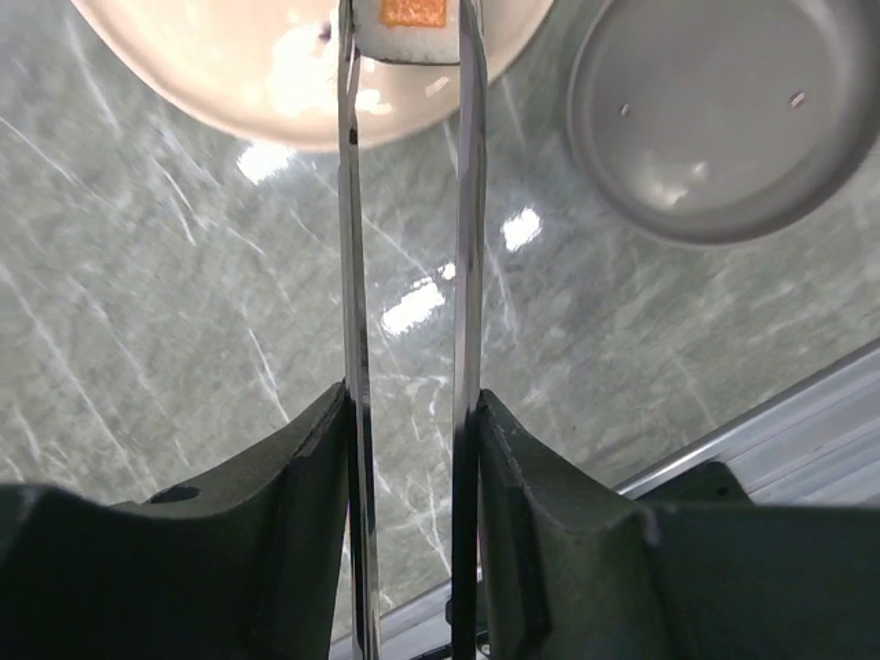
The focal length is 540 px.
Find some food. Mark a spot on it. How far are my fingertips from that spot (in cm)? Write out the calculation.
Where the fingertips would meet: pixel (416, 397), depth ≈ 14.9 cm
Food: pixel (399, 30), depth ≈ 12.7 cm
Forward = object depth − fingertip depth = 12.7 − 14.9 = -2.2 cm
Right of the fingertips ≈ -0.3 cm
Down from the fingertips ≈ -9.0 cm
Distance = √(forward² + right² + down²) = √((-2.2)² + (-0.3)² + (-9.0)²) = 9.3 cm
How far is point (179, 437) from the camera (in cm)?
30.7
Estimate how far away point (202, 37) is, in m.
0.214
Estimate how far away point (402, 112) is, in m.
0.221
